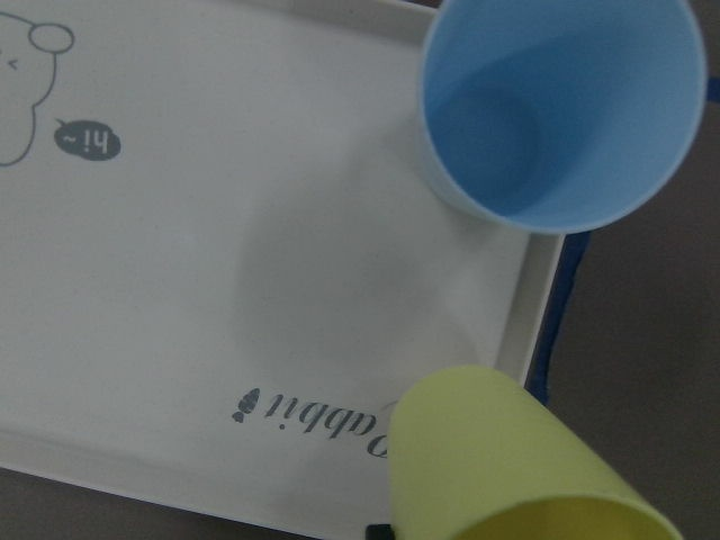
So how far away from us is the spot at column 225, row 110 in this picture?
9.0 inches
What distance separates the spot at column 18, row 507 from the camera?
9.5 inches
Could you estimate how far the spot at column 153, row 335 is from the camera?
9.3 inches
Verify: the spot at column 29, row 262 has smaller depth from the camera than the spot at column 441, row 485.
no
